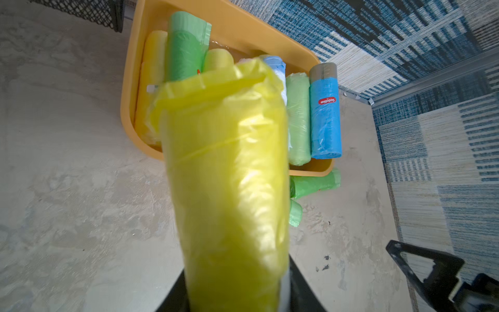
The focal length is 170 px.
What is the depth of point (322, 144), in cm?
26.0
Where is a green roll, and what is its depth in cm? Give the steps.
Position in the image: (297, 80)
Opposite edges: (297, 73), (300, 165)
Size in pixels = sqrt((300 - 297)^2 + (165 - 73)^2) = 92 px
Physical size: about 14.5 cm
Distance from the camera = focal length * physical size / size in pixels = 170 * 14.5 / 92 = 26.8 cm
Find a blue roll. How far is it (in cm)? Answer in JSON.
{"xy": [324, 94], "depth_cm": 27.4}
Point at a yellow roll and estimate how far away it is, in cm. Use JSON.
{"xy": [153, 76], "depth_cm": 21.5}
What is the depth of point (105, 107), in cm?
22.5
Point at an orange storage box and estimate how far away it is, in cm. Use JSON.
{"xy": [240, 31], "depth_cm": 30.8}
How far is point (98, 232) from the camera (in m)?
0.198
